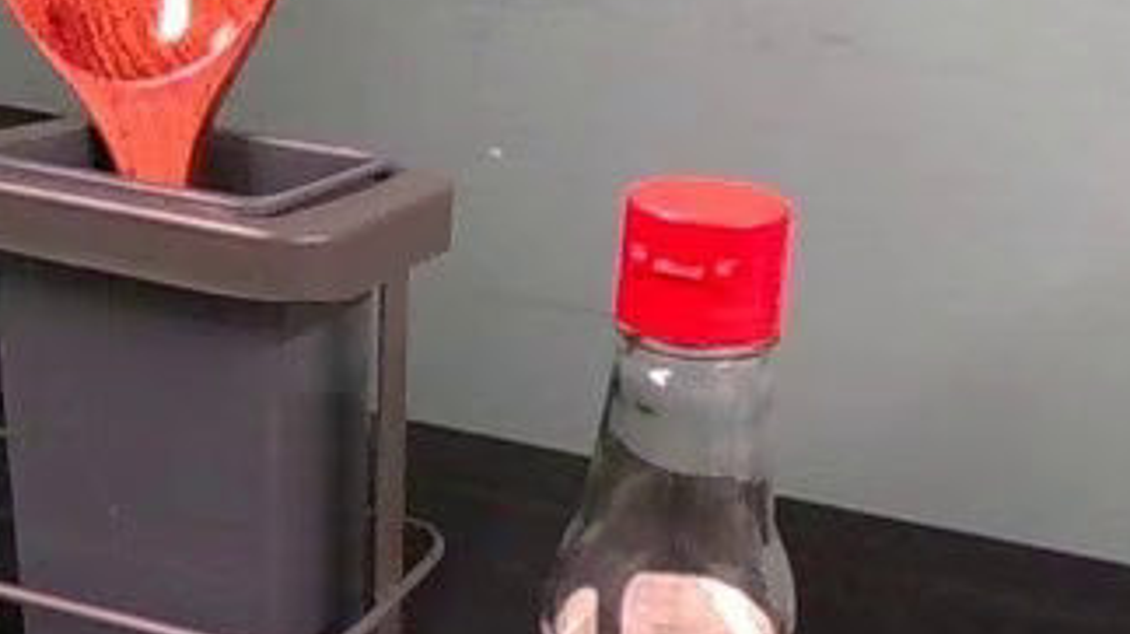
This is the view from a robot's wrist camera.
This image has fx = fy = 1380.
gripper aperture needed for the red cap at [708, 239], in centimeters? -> 2.7 centimetres
